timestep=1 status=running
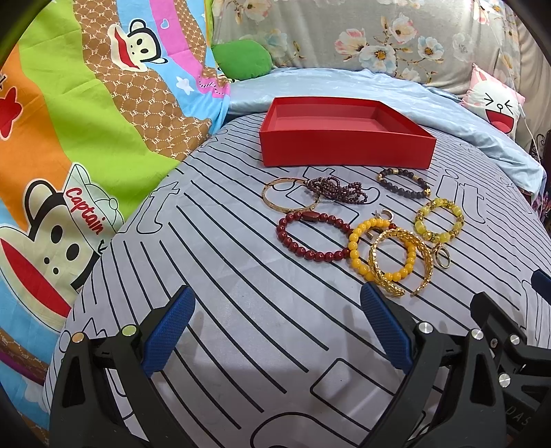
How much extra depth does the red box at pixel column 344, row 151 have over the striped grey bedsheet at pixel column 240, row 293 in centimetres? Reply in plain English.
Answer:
It's 9.6 cm deeper.
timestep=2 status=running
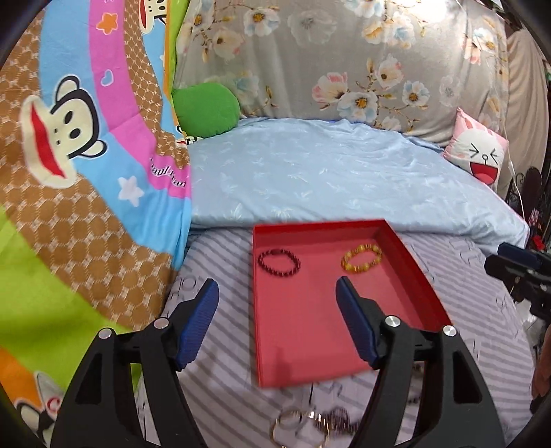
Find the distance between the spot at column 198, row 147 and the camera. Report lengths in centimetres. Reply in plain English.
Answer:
69.7 cm.
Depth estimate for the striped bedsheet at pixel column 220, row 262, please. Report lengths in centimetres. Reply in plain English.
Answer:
I'd say 33.6 cm.
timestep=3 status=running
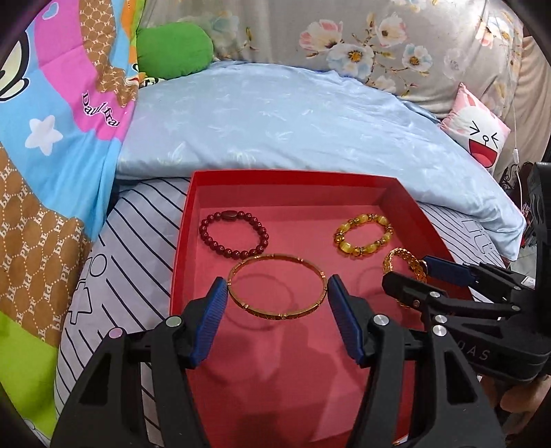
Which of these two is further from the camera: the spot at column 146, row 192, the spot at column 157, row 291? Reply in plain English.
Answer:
The spot at column 146, row 192, I'd say.
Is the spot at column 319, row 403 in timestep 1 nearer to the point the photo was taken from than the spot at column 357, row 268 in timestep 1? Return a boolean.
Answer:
True
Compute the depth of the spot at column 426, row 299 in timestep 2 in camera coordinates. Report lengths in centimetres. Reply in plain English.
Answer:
The depth is 23.1 cm.
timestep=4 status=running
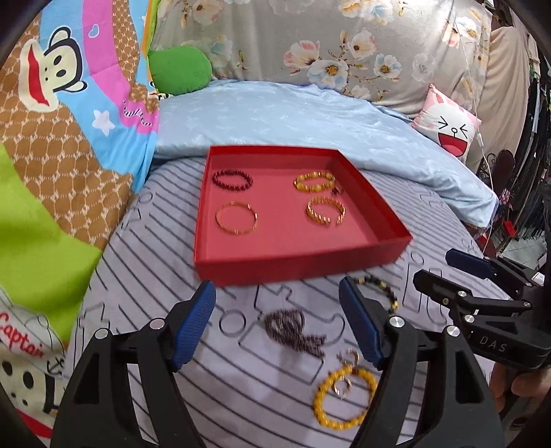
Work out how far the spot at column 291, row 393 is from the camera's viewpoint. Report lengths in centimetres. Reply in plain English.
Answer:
Roughly 13.7 cm.
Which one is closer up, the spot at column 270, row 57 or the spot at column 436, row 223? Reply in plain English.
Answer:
The spot at column 436, row 223 is nearer.
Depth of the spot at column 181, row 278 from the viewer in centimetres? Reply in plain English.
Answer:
Approximately 20.5 cm.
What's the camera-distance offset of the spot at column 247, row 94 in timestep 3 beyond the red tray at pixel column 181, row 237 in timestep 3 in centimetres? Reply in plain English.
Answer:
The spot at column 247, row 94 in timestep 3 is 27.4 cm farther back.
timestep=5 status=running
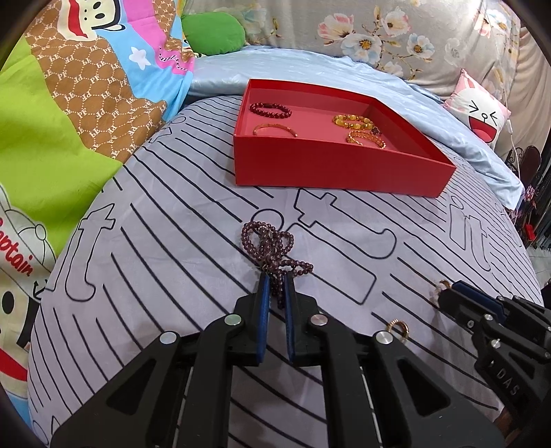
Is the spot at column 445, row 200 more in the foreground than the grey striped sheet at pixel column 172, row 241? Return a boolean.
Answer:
False
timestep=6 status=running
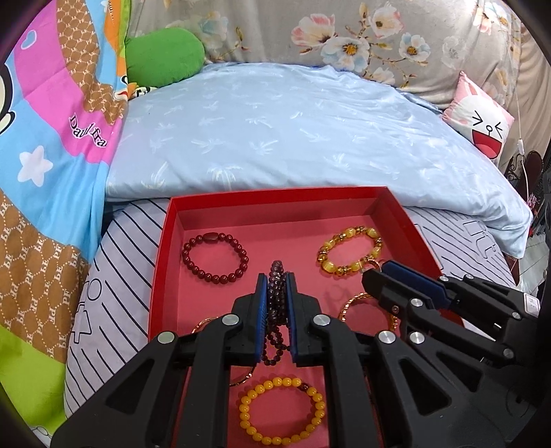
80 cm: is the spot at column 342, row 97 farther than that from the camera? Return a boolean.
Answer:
False
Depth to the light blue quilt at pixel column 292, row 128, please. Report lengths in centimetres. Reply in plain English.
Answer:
Depth: 32.5 cm.
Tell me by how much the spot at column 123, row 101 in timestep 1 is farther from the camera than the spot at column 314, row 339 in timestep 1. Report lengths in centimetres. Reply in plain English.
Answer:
Approximately 14.8 cm.
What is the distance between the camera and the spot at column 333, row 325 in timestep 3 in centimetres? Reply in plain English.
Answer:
Roughly 15.4 cm.
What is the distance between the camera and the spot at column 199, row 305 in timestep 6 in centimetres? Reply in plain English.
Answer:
I'd estimate 16.9 cm.
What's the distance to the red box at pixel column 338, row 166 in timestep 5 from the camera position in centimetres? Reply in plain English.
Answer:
Estimated at 16.9 cm.
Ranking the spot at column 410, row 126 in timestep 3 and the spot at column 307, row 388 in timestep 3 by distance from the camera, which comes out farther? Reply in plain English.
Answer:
The more distant is the spot at column 410, row 126 in timestep 3.
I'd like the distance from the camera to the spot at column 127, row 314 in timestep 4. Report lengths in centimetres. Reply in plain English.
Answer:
Estimated at 16.1 cm.
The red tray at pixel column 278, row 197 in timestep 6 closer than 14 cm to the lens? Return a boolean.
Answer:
False
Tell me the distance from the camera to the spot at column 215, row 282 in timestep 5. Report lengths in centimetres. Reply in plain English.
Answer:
Close to 12.5 cm.
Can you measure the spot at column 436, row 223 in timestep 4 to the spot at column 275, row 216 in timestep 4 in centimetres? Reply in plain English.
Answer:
Around 32.2 cm.
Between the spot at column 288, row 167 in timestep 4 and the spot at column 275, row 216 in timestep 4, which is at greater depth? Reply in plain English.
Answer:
It's the spot at column 288, row 167 in timestep 4.
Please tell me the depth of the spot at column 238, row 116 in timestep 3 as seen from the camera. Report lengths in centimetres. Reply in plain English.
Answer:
Somewhere near 31.2 cm.
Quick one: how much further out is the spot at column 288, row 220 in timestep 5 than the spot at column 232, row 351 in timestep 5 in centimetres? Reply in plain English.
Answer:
Depth difference is 9.8 cm.
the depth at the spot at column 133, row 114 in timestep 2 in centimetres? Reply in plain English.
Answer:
It's 36.5 cm away.
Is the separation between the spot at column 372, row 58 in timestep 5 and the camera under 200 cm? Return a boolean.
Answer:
True
